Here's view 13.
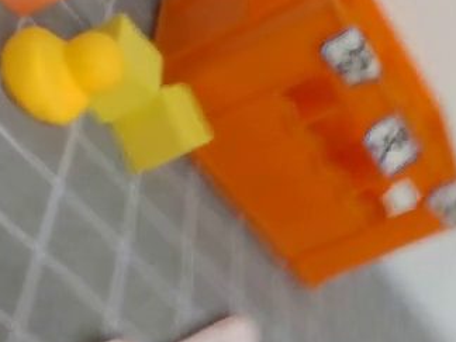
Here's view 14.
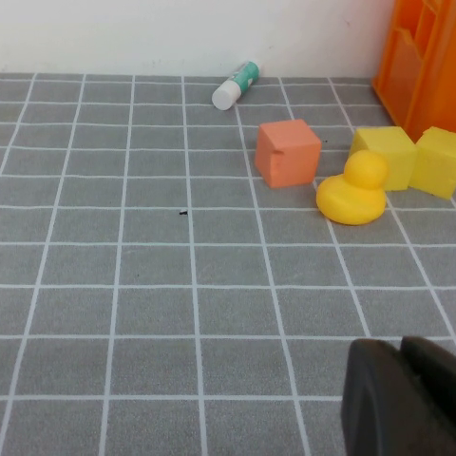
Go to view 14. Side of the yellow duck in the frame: right.
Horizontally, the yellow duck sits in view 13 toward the left.
